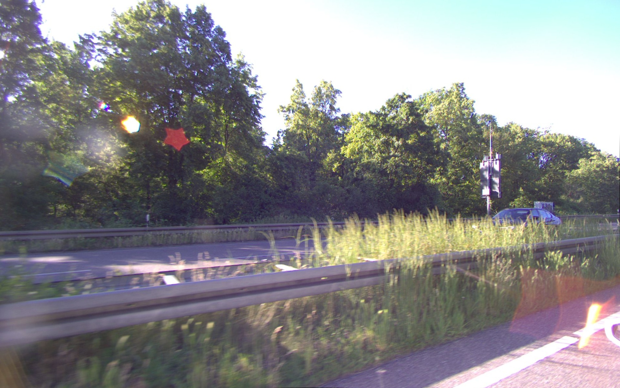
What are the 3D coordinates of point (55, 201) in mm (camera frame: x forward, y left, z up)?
(16953, 13704, -273)

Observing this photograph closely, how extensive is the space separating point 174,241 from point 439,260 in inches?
458

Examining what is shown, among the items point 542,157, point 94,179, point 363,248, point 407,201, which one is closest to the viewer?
point 363,248

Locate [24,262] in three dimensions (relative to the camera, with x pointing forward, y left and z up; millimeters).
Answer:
(8788, 7948, -1741)

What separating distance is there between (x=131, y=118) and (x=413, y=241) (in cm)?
1674

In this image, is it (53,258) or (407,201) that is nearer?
(53,258)

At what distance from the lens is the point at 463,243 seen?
539 cm

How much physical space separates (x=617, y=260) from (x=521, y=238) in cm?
259

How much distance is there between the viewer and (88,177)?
27.2 m

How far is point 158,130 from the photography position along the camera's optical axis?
1833cm

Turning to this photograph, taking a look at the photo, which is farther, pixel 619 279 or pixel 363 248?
pixel 619 279

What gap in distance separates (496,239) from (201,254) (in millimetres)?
8005

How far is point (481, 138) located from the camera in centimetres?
2992

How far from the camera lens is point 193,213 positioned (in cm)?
1883

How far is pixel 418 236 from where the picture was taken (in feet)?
14.3

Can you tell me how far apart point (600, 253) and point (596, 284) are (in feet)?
5.85

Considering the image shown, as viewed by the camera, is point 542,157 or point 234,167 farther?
point 542,157

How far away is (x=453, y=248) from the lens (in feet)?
16.2

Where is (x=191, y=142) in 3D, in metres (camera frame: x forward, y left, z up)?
(18.92, 7.21, 3.09)

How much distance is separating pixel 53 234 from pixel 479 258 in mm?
13990

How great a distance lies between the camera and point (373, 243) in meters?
4.78

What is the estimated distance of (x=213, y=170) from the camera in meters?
20.9

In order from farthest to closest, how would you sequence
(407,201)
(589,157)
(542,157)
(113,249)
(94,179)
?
(542,157) → (589,157) → (94,179) → (407,201) → (113,249)
